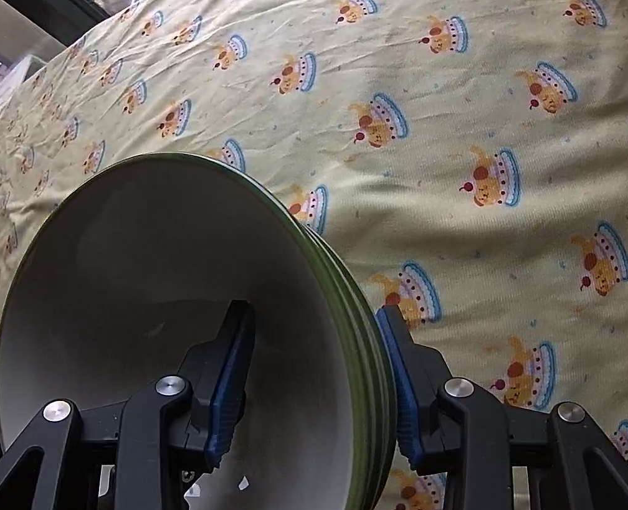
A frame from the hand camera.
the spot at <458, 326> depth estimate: 19.4 cm
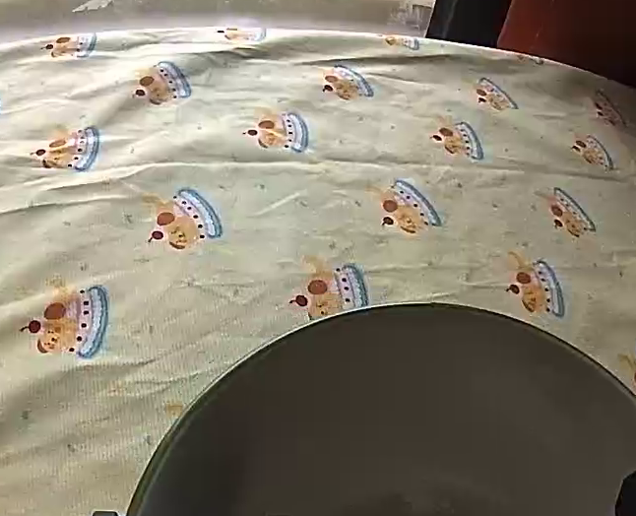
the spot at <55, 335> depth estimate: 23.3 cm
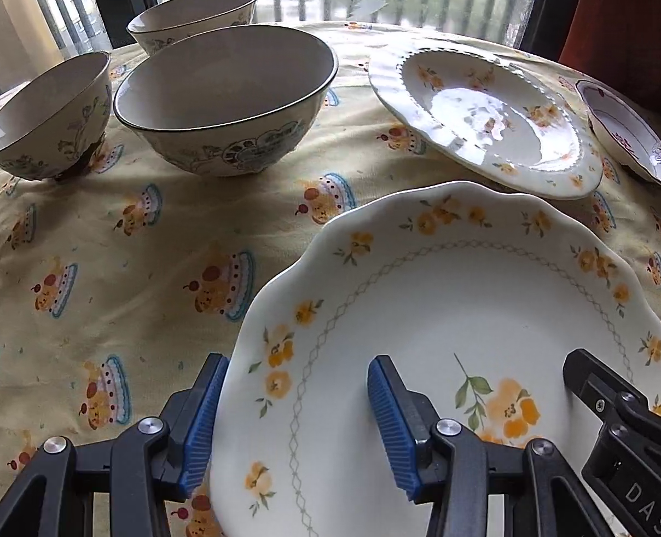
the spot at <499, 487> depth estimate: 6.5 cm
